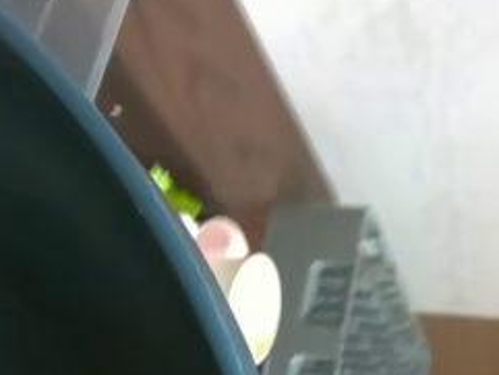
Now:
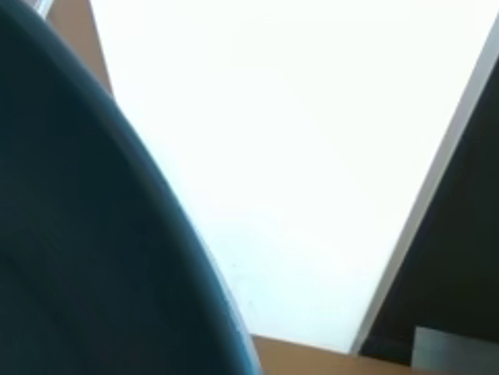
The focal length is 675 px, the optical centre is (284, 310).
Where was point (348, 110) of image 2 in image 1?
out of view
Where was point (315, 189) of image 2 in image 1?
out of view
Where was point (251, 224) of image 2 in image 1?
[458, 201]
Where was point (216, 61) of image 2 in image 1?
[379, 30]
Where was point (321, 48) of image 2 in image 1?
out of view
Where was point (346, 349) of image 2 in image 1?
out of view
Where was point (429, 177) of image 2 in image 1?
out of view
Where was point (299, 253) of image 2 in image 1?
out of view
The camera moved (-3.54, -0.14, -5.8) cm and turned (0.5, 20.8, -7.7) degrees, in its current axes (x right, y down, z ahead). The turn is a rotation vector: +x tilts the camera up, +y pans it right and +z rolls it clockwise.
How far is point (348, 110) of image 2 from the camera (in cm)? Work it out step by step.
Same point in image 1: out of view, so can't triangulate
Depth by eye ≈ 68.9 cm
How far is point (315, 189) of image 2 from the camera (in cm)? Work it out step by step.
Same point in image 1: out of view, so can't triangulate
Depth by eye ≈ 83.1 cm
